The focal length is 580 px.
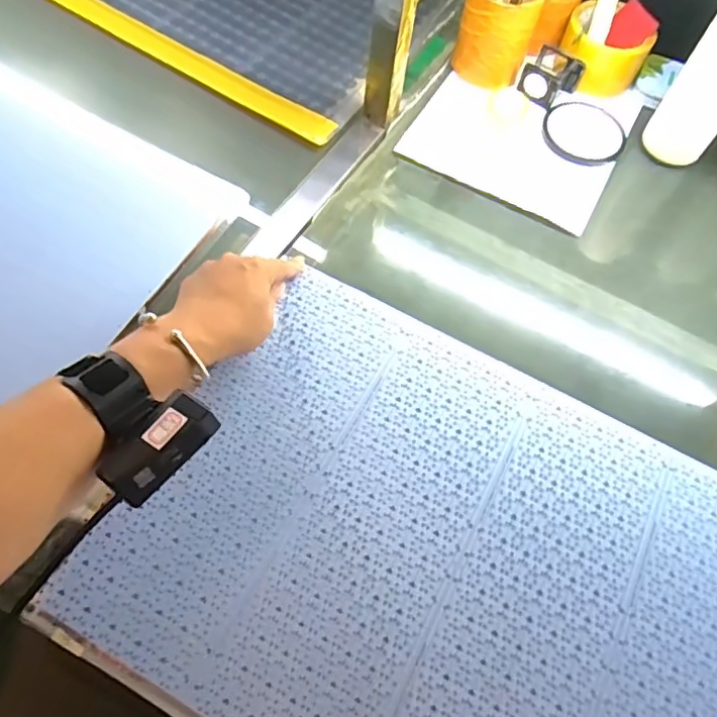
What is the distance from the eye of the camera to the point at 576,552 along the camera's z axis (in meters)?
0.438

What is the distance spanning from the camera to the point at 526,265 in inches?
21.83

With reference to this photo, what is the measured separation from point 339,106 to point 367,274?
0.215 metres

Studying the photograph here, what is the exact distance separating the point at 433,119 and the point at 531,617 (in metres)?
0.498

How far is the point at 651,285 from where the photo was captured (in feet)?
2.442

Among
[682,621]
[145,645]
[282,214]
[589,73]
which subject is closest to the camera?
[145,645]

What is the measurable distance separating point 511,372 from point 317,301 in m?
0.182

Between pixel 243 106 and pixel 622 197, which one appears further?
pixel 622 197

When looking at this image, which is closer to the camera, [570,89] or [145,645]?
[145,645]

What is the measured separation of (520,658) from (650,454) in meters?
0.197

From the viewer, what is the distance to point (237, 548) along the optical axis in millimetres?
407

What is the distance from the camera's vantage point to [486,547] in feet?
1.428

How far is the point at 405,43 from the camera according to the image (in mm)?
547

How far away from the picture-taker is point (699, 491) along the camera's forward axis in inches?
18.34

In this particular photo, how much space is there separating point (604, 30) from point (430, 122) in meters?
0.233

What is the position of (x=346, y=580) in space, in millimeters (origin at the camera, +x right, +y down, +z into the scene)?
(-8, 160, 416)

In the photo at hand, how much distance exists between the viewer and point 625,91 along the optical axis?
2.187 ft

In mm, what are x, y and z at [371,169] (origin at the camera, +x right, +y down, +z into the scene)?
(13, -197, 601)

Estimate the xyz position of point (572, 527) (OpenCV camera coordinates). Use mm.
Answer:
(165, 131, 446)

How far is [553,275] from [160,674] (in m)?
0.458

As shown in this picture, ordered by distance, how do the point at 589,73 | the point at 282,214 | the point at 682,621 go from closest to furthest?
the point at 682,621, the point at 282,214, the point at 589,73

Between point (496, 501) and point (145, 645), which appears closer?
point (145, 645)

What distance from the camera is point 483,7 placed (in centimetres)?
58.7
